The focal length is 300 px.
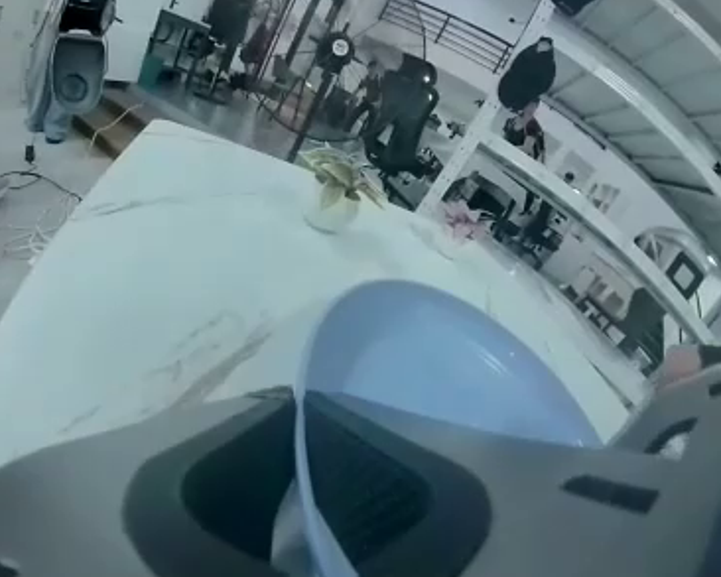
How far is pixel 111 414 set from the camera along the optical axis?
0.08 metres

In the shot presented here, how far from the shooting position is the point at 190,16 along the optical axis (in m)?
2.08

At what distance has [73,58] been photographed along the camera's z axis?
0.83 meters

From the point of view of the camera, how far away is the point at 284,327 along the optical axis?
168mm

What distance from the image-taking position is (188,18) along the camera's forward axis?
199.8 cm

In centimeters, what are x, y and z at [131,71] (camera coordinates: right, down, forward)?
(-202.2, -198.3, 175.4)

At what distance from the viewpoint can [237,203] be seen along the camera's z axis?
243 mm

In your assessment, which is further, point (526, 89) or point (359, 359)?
point (526, 89)

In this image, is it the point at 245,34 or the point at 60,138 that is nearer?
the point at 60,138

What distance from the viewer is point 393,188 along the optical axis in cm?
232.3

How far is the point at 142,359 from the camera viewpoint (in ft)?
0.34

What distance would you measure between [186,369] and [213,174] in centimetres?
22.4

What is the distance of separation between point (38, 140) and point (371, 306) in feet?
7.58

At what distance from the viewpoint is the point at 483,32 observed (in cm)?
353.5

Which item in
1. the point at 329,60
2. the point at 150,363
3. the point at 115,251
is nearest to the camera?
the point at 150,363

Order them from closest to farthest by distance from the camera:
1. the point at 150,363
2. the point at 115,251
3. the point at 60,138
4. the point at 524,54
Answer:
the point at 150,363 < the point at 115,251 < the point at 524,54 < the point at 60,138

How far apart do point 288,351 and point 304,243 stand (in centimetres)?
12.6

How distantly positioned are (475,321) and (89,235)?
268 mm

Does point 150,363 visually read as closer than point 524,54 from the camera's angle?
Yes

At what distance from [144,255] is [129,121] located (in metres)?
2.37

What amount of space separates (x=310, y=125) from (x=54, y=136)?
1712 millimetres

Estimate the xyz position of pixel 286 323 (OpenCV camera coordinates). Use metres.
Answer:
(-0.043, 0.022, 0.172)

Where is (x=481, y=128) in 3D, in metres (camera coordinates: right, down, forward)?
(0.433, -0.525, 0.924)
